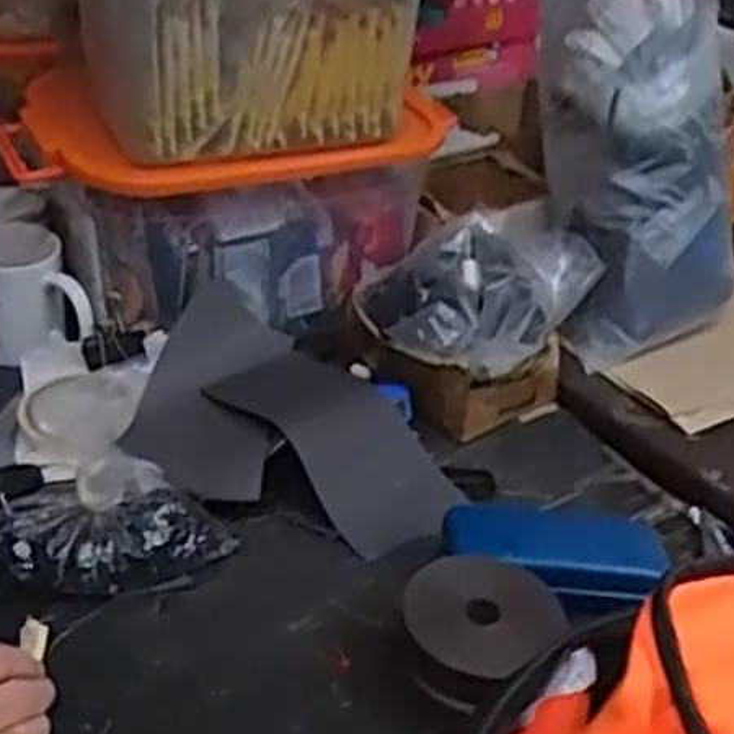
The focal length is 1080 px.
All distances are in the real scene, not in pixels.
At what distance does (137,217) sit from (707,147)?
19.15 inches

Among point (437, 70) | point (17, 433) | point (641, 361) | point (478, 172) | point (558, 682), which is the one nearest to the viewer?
point (558, 682)

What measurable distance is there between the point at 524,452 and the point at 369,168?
26.6 centimetres

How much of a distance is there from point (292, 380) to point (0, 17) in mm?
399

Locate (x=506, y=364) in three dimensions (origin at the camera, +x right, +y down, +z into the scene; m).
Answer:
(0.108, -0.002, 0.846)

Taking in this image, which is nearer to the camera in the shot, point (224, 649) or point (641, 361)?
point (224, 649)

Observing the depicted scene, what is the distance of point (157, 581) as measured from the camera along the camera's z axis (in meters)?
0.70

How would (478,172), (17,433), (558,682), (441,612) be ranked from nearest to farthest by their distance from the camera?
(558,682)
(441,612)
(17,433)
(478,172)

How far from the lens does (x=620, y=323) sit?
3.131 ft

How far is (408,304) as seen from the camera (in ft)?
2.81

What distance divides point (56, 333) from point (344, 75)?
1.015 feet

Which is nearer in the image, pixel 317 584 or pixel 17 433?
pixel 317 584

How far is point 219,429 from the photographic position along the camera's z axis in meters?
0.82

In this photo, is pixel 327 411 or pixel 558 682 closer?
pixel 558 682

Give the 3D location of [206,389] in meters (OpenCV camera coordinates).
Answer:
(-0.125, 0.017, 0.838)

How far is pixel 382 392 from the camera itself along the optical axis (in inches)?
34.04

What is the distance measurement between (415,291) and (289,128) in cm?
15.9

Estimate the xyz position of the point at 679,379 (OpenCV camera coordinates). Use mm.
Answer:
(271, 11, 954)

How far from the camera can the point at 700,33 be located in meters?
0.91

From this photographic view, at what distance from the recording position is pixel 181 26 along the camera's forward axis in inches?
29.35

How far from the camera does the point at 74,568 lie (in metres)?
0.69

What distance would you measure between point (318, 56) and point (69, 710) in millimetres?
492

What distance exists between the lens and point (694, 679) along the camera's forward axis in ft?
1.37
